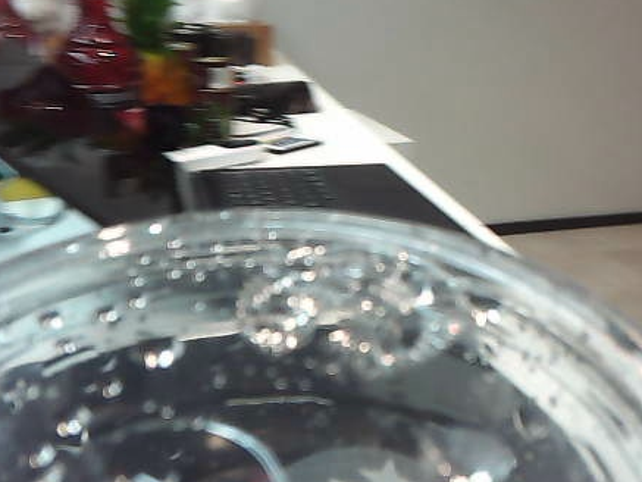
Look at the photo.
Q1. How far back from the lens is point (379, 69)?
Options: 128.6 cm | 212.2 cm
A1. 212.2 cm

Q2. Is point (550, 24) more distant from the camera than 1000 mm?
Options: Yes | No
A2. Yes

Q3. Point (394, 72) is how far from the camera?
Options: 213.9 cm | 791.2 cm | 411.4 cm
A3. 213.9 cm

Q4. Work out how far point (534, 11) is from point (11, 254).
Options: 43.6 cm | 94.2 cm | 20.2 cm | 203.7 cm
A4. 203.7 cm

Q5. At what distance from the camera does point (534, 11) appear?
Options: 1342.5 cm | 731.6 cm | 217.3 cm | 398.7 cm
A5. 217.3 cm

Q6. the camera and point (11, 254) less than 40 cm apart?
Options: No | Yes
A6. No

